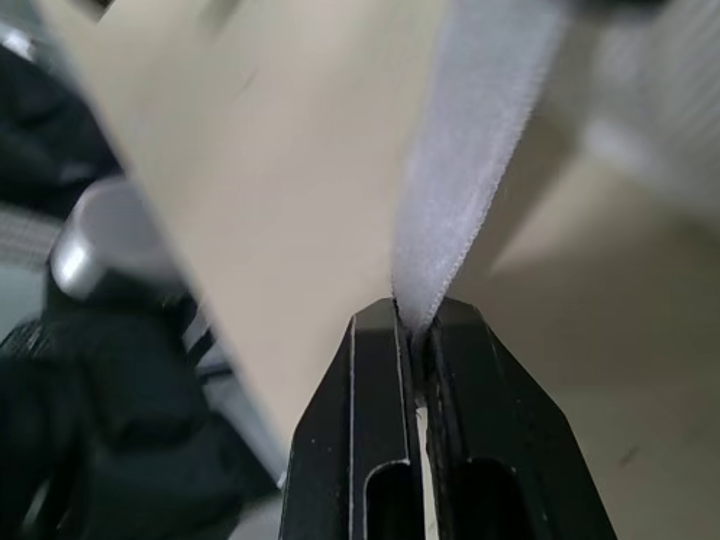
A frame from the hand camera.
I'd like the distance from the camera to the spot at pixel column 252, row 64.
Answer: Around 14.3 centimeters
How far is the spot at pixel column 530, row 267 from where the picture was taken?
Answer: Around 9.4 centimeters
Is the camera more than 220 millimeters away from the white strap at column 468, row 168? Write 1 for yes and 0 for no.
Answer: 0
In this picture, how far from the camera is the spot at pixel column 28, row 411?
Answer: Around 23.0 centimeters
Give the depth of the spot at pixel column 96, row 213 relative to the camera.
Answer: Around 32.4 centimeters
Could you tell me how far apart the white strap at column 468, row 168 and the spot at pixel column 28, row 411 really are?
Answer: Around 21.7 centimeters
